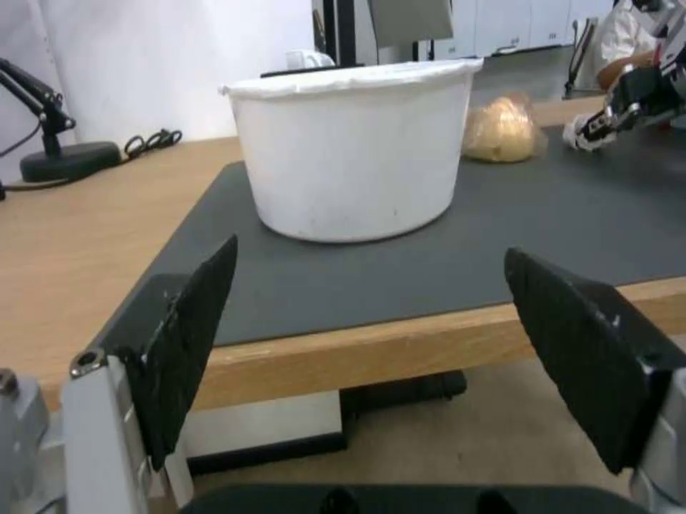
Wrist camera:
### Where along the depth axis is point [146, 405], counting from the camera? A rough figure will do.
8 centimetres

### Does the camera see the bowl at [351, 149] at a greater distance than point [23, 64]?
No

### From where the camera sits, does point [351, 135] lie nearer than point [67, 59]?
Yes

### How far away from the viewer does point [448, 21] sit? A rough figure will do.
164 centimetres

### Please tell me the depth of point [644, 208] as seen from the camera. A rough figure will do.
29 centimetres

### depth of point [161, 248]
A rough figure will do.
31 centimetres

